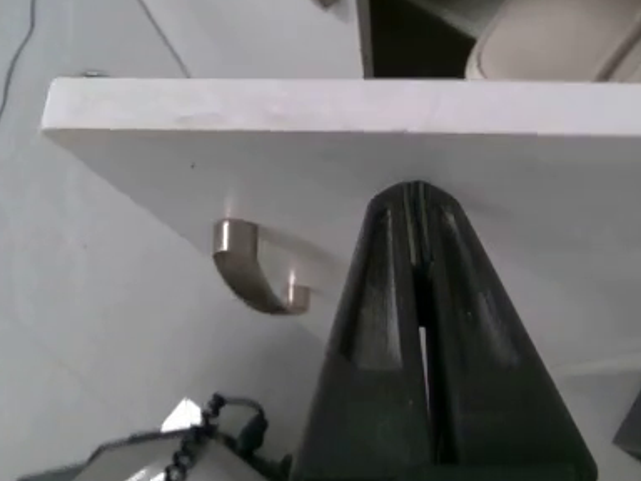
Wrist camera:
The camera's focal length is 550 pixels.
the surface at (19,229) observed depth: 1091 mm
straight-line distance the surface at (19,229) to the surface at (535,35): 1029 mm
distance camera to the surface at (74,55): 1182 mm
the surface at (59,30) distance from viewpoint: 1207 mm
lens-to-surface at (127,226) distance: 1054 mm
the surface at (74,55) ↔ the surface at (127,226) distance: 410 mm
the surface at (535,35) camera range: 359 mm
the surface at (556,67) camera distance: 352 mm
